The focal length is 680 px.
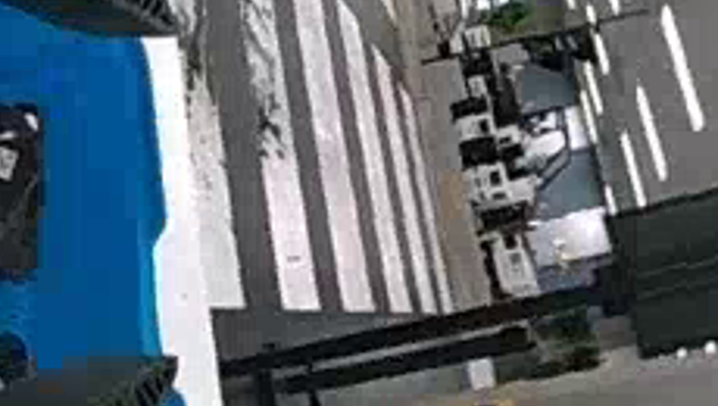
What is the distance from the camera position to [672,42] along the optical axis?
598.3cm

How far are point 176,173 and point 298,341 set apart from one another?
7.358ft

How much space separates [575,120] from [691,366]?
7434 mm

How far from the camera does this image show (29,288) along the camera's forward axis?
35.5 cm

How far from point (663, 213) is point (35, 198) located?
4.880ft

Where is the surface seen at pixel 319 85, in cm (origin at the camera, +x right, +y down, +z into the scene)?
(-19.5, -61.3, 355.5)

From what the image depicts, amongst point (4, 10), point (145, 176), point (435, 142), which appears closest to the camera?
point (4, 10)

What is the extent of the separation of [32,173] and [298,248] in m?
2.576

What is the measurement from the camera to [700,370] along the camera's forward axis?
2.040 m

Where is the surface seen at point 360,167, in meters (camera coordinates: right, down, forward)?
(0.018, -0.206, 3.878)

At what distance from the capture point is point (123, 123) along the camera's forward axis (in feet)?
1.247

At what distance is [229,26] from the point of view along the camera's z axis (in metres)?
2.714

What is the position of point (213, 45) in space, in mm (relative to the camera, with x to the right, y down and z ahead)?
(-531, -586, 2548)

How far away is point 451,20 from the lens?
767.0 cm

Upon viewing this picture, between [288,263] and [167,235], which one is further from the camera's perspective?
[288,263]

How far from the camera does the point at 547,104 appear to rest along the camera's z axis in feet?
29.806

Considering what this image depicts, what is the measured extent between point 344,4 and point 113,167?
4450 mm

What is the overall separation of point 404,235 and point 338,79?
1.250m

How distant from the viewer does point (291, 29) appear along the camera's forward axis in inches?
133.72

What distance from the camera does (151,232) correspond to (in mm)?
373

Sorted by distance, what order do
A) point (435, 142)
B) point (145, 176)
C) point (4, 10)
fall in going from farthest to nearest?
point (435, 142), point (145, 176), point (4, 10)

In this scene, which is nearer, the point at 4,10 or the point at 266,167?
the point at 4,10

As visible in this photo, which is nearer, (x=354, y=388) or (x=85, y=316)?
(x=85, y=316)
